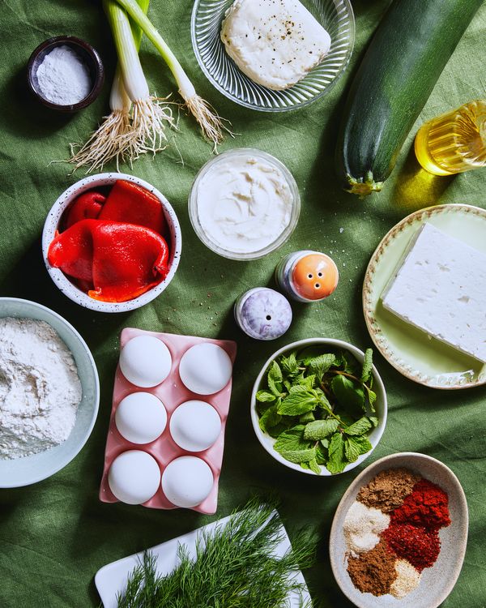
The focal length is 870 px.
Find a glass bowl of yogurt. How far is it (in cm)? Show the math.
Pixel: (244, 204)
Edge pixels: (206, 246), (280, 162)
Apparent size = sqrt((280 - 206)^2 + (246 - 162)^2) = 112 px
Actual size ≈ 10.0 cm
Distance from the camera = focal length * actual size / apparent size = 870 * 10.0 / 112 = 77.7 cm
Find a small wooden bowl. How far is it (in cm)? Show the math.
Pixel: (83, 54)
Edge pixels: (27, 64), (104, 75)
Apparent size = sqrt((104 - 27)^2 + (75 - 64)^2) = 78 px
Actual size ≈ 6.8 cm
Distance from the camera = focal length * actual size / apparent size = 870 * 6.8 / 78 = 75.8 cm
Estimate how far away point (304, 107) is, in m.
0.814
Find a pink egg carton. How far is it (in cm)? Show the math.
Pixel: (171, 402)
Edge pixels: (155, 507), (181, 336)
Apparent size = sqrt((181 - 155)^2 + (507 - 336)^2) = 173 px
Actual size ≈ 15.7 cm
Distance from the camera = focal length * actual size / apparent size = 870 * 15.7 / 173 = 79.0 cm
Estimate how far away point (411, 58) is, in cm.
78.1
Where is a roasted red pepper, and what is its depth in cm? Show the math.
Pixel: (112, 258)
Edge pixels: (49, 246), (168, 267)
Apparent size = sqrt((168 - 49)^2 + (267 - 246)^2) = 121 px
Actual size ≈ 10.2 cm
Distance from the camera = focal length * actual size / apparent size = 870 * 10.2 / 121 = 73.3 cm
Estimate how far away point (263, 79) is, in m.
0.800
